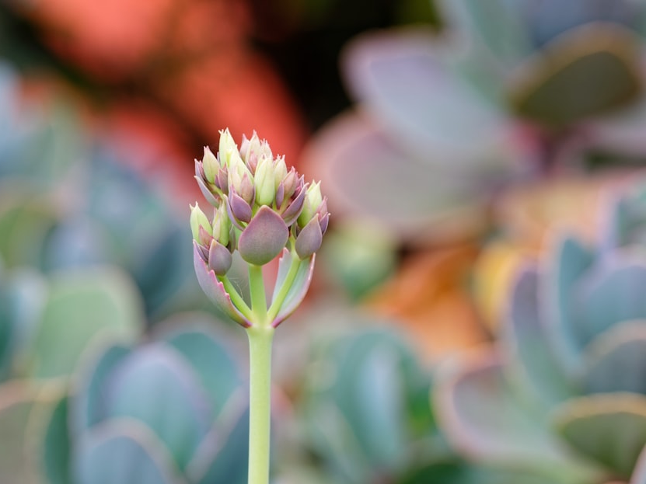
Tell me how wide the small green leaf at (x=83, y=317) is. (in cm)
Probably around 3.5cm.
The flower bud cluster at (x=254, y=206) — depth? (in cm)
That's 22.4cm.
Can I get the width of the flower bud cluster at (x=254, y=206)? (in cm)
Approximately 2.5cm.
